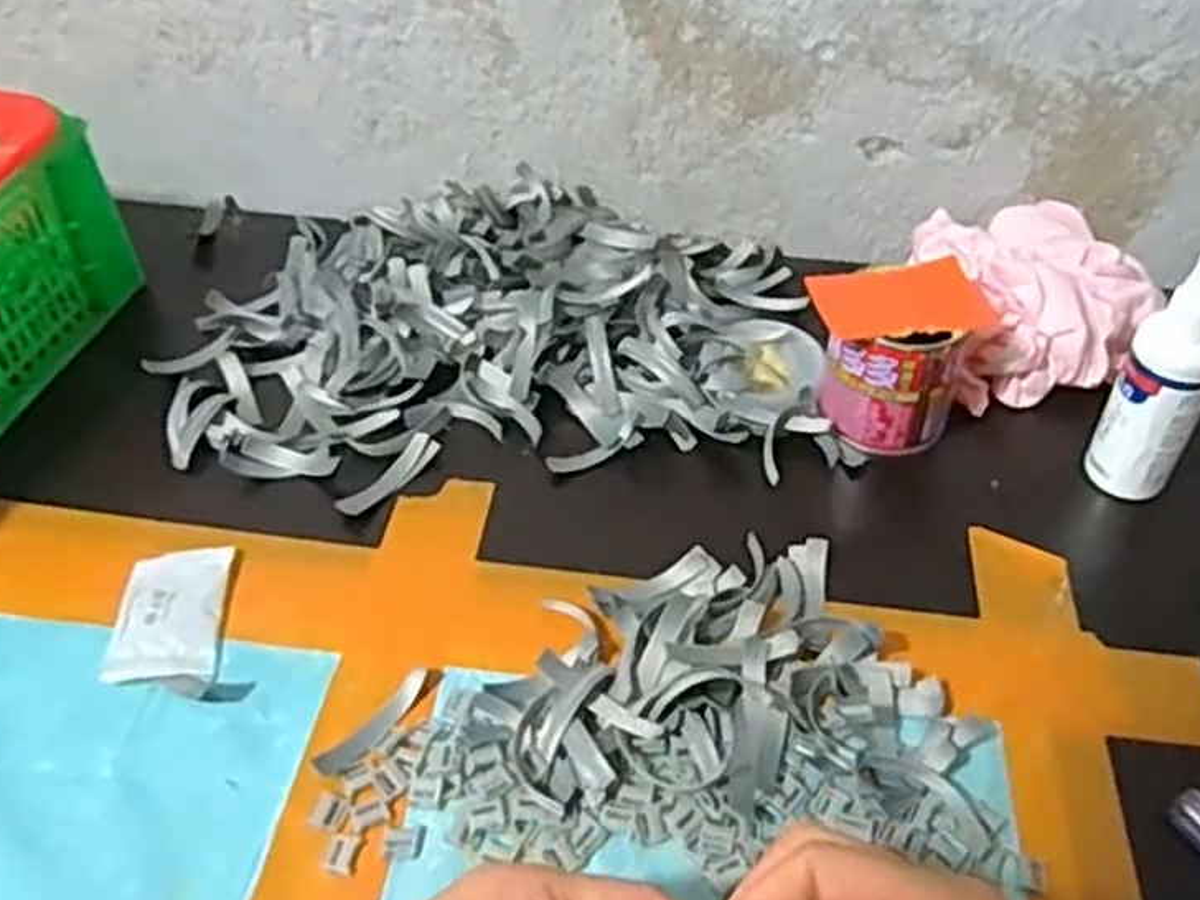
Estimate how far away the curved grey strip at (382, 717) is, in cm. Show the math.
Opposite edges: (320, 774), (435, 670)
True span ≈ 5.9 cm
Span in the image = √((435 - 320)² + (774 - 670)²) = 155 px
Focal length ≈ 1070 px
Distance = focal length × true span / span in the image = 1070 × 5.9 / 155 = 40.7 cm
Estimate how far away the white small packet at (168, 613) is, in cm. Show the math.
Opposite edges: (218, 546), (192, 698)
True span ≈ 6.2 cm
Span in the image = √((218 - 192)² + (698 - 546)²) = 154 px
Distance = focal length × true span / span in the image = 1070 × 6.2 / 154 = 43.1 cm
